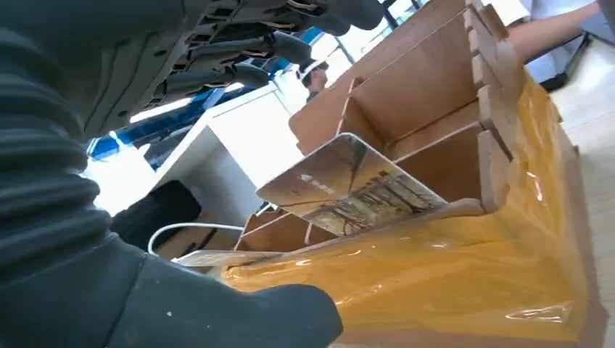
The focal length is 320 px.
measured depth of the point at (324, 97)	29.1 centimetres
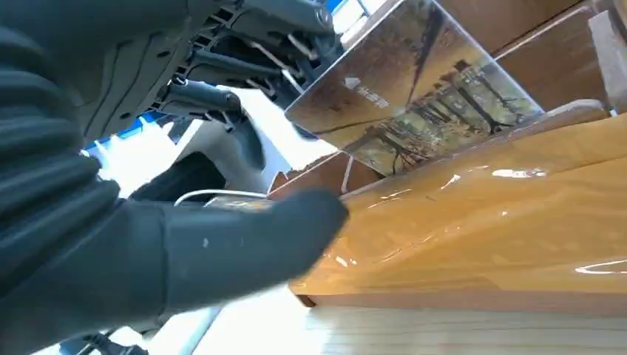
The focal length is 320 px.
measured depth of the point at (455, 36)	6.0 centimetres
